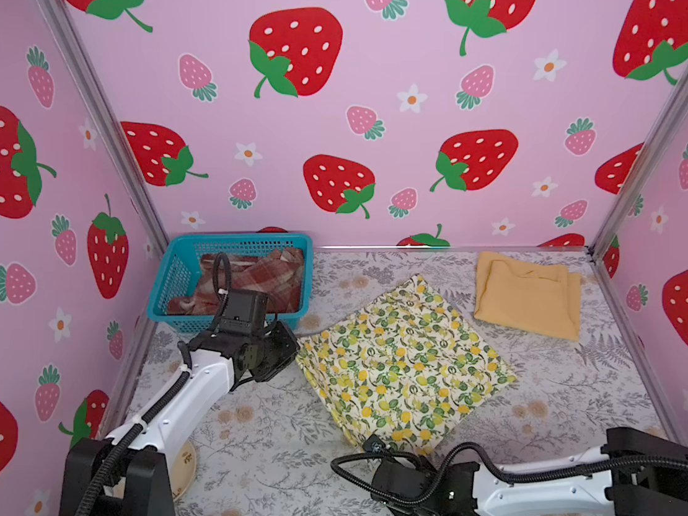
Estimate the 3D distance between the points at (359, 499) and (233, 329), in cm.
40.6
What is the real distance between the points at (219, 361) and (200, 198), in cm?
67.3
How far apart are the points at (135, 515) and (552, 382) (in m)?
0.847
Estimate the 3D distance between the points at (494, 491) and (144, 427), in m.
0.411
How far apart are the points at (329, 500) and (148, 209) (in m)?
0.814
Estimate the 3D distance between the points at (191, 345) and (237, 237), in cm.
59.0
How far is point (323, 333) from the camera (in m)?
1.040
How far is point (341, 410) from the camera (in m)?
0.906
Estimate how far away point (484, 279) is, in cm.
115.5
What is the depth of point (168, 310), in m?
1.029
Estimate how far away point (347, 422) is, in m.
0.892
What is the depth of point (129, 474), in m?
0.469
